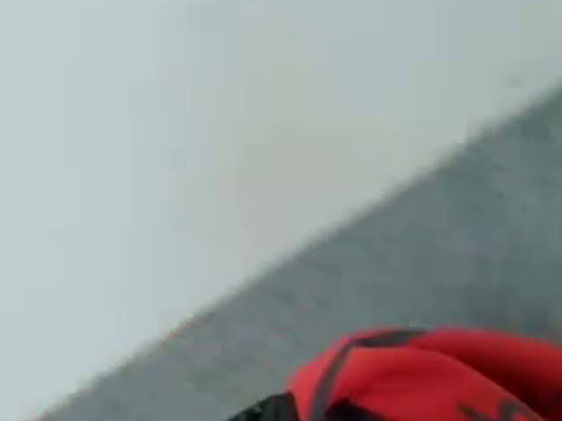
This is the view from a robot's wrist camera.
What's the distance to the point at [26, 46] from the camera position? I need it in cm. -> That's 40.2 centimetres.
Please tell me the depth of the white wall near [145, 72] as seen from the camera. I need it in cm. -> That's 43.0 centimetres.
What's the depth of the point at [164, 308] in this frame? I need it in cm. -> Its depth is about 51.5 centimetres.
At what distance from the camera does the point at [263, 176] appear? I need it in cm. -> The point at [263, 176] sits about 49.6 centimetres away.
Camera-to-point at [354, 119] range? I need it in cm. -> Depth: 50.3 centimetres.
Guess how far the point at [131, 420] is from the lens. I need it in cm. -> That's 46.5 centimetres.
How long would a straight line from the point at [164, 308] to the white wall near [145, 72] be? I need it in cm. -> They're about 16.0 centimetres apart.
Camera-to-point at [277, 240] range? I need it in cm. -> Its depth is about 52.5 centimetres.
